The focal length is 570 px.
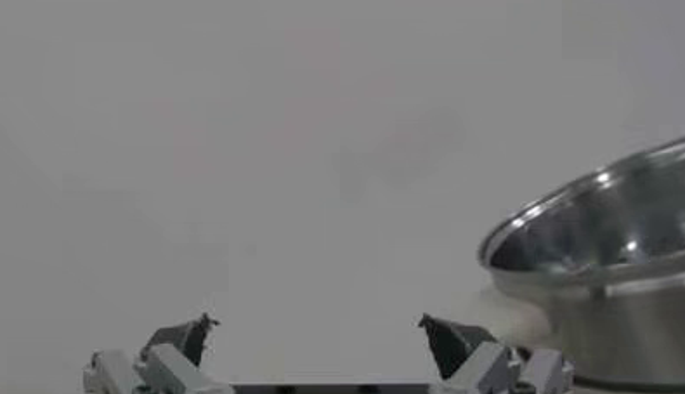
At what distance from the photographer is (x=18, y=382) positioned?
69.6cm

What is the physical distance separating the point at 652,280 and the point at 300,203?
44.6cm

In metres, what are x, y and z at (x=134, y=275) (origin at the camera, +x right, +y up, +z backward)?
(-0.260, -0.097, -0.690)

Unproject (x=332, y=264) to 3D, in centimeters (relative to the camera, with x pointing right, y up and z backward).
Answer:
(-1.4, -8.2, -69.5)

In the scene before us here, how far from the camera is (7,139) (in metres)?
0.676

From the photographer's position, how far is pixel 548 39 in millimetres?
681

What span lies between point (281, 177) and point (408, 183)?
0.495 ft

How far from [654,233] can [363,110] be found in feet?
1.058

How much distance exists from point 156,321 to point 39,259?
0.559ft

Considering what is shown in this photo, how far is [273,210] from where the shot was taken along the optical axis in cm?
68.7

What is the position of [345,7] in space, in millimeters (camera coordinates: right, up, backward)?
(3, 220, -668)

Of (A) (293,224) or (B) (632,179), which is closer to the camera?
(B) (632,179)

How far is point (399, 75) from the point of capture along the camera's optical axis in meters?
0.676

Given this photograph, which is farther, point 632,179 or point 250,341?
point 250,341

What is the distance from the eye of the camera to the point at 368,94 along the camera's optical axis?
678 millimetres

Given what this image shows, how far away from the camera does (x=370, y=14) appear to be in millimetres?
670

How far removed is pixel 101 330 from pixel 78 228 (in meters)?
0.132

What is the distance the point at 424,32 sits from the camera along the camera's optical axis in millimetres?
673

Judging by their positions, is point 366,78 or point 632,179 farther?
point 366,78

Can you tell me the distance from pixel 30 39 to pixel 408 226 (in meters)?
0.517

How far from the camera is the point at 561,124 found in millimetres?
691
